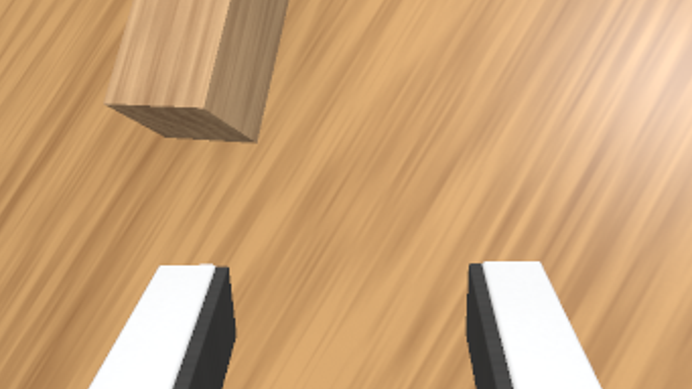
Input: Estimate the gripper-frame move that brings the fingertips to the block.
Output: left 0.048m, up 0.010m and forward 0.131m
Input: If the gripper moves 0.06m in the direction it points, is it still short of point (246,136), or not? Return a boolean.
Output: true
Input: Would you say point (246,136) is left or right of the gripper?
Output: left
